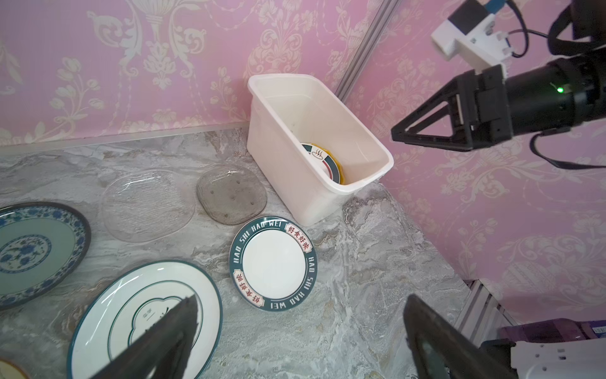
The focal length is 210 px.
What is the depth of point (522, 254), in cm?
55.0
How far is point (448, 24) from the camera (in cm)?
23.1
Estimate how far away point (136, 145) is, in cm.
47.5
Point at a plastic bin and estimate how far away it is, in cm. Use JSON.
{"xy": [297, 112], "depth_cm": 63.6}
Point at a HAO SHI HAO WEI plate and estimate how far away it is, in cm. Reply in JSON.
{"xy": [272, 253], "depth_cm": 44.5}
